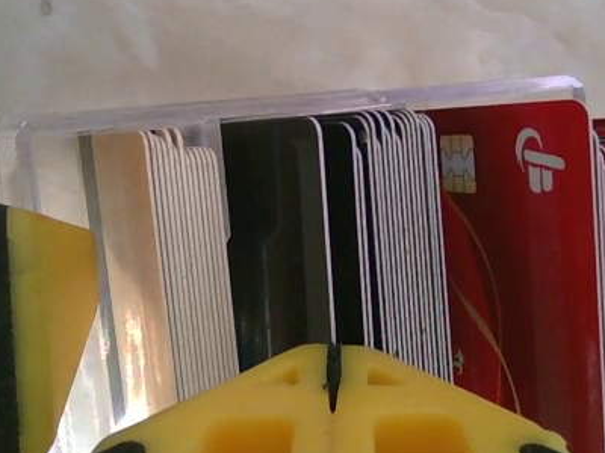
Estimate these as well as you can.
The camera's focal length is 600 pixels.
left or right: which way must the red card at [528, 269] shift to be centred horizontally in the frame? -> left
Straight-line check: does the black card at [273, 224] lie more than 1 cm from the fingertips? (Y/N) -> Y
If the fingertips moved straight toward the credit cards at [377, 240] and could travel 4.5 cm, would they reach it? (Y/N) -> Y
